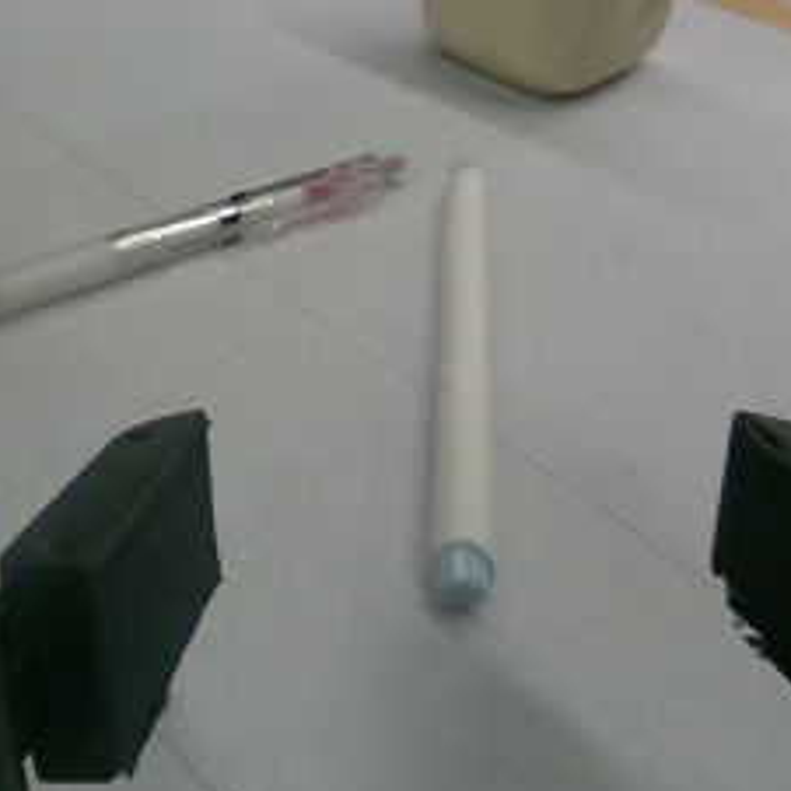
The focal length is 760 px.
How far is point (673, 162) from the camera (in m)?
0.27
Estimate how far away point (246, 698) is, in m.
0.13
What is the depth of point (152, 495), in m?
0.08
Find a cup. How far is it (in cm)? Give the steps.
Location: (551, 40)
Edge pixels: (442, 49), (649, 49)
Apparent size = 649 − 442 = 207 px
Physical size ≈ 8.1 cm
Depth = focal length × physical size / apparent size = 760 × 8.1 / 207 = 29.7 cm
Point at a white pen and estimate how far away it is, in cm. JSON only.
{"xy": [463, 351], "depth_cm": 18.1}
